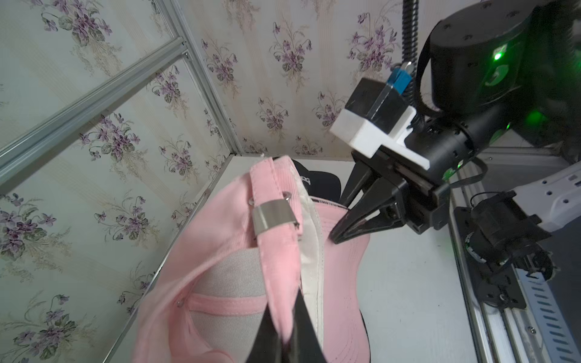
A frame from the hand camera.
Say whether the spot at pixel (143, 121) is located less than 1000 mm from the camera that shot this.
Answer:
Yes.
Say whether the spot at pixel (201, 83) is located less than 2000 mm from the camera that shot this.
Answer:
Yes.
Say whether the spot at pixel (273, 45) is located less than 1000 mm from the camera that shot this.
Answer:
Yes.
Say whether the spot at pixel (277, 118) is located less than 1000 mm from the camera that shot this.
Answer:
Yes.
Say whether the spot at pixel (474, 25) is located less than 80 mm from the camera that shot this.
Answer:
No.
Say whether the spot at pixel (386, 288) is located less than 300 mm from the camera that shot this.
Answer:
No.
